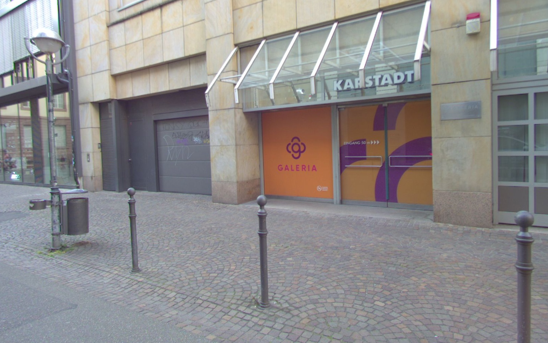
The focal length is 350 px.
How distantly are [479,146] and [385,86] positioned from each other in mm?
1994

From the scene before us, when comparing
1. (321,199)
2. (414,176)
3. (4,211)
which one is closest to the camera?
(414,176)

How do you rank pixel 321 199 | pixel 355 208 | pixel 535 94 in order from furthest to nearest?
pixel 321 199 → pixel 355 208 → pixel 535 94

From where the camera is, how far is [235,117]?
8.54 metres

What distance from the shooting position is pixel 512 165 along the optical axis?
6178mm

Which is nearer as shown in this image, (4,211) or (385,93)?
(385,93)

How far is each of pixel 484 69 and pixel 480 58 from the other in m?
0.20

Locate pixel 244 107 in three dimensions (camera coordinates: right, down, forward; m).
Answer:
(-0.75, -1.55, 8.75)

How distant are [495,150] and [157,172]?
30.0ft

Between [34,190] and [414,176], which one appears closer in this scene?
[414,176]

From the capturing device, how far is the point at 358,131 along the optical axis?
806cm

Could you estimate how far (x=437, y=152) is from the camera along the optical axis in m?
6.28

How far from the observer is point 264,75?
7.95m

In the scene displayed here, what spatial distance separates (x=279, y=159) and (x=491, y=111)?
15.7ft

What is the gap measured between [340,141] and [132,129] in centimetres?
737

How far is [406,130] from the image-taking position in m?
7.53

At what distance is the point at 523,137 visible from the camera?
20.0ft

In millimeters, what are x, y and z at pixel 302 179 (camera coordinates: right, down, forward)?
(692, 198, 8910)

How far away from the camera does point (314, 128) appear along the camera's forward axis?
338 inches

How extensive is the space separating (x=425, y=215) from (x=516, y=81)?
106 inches

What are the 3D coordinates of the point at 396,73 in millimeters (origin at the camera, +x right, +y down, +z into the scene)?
(2306, -1803, 6744)

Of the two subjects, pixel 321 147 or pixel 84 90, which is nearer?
pixel 321 147

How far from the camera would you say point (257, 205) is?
8.73 meters
